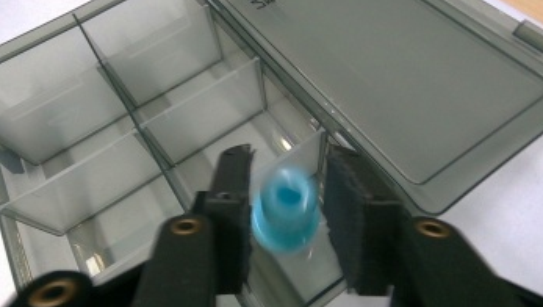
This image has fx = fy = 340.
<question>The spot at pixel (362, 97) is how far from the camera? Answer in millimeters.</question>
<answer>187 millimeters from the camera.</answer>
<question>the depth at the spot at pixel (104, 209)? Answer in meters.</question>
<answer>The depth is 0.172 meters.</answer>
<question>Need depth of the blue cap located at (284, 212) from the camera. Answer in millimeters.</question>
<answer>107 millimeters, roughly.</answer>
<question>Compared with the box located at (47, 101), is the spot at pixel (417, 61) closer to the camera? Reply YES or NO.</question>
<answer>NO</answer>
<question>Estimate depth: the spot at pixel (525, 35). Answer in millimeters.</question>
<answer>Roughly 196 millimeters.</answer>
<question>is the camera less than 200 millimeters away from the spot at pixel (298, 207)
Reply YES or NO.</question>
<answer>YES</answer>
